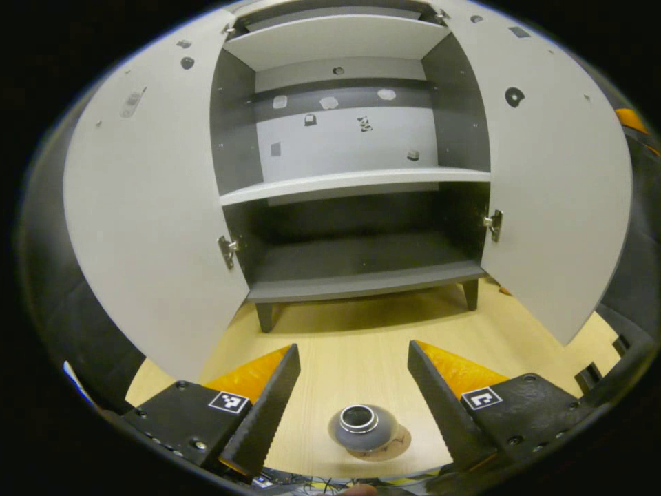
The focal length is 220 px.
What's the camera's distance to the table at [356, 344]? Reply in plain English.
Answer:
Measured from the camera, the table at [356, 344] is 371mm away.
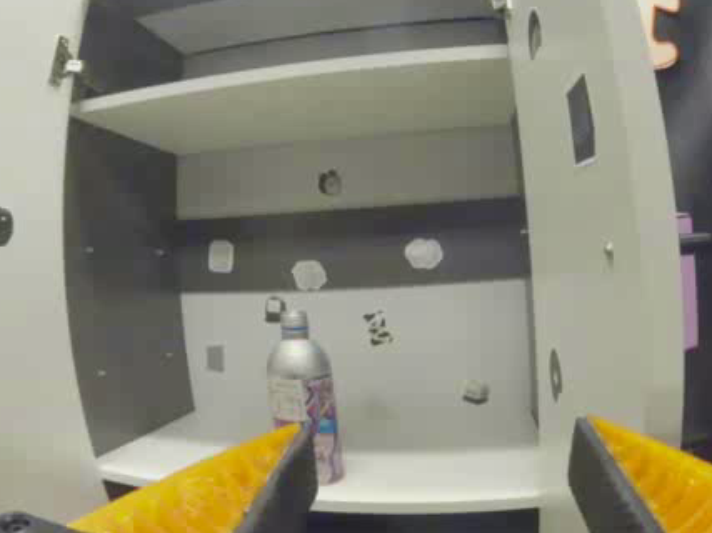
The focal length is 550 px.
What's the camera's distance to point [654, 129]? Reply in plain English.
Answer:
Measured from the camera, point [654, 129] is 149mm away.
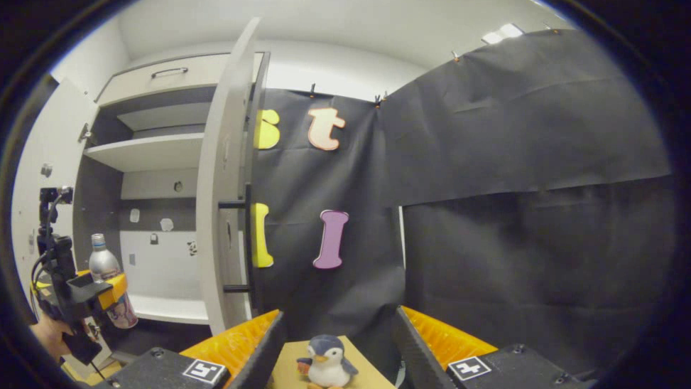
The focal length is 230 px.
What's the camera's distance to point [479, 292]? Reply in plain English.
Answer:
Measured from the camera, point [479, 292] is 596mm away.
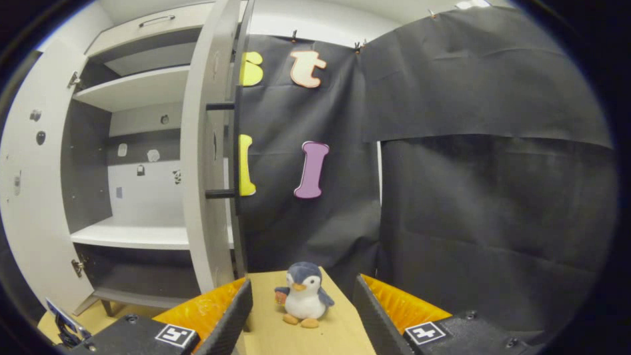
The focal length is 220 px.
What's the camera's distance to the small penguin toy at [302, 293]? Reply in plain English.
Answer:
Measured from the camera, the small penguin toy at [302, 293] is 521mm away.
